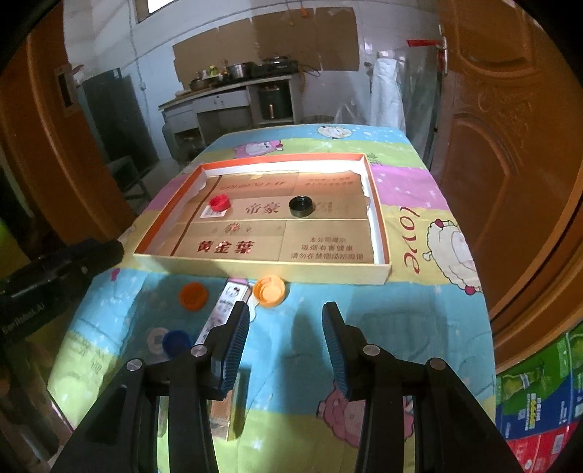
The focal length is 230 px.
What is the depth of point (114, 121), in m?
1.677
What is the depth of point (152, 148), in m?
2.325
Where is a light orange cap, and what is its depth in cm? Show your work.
Pixel: (270, 290)
Endpoints: (252, 291), (286, 291)
Apparent size = 286 - 252 = 34 px
Actual size ≈ 3.3 cm
Distance = focal length · actual size / apparent size = 230 · 3.3 / 34 = 22.3 cm
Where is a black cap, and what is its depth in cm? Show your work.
Pixel: (301, 206)
Endpoints: (290, 211), (312, 201)
Apparent size = √((312 - 290)² + (211 - 201)²) = 24 px
Actual size ≈ 3.1 cm
Distance = focal length · actual size / apparent size = 230 · 3.1 / 24 = 29.7 cm
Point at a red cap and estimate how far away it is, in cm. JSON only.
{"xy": [219, 202], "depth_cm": 31.3}
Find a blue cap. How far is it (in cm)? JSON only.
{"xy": [176, 342], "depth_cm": 17.7}
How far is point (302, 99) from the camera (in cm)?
166.7
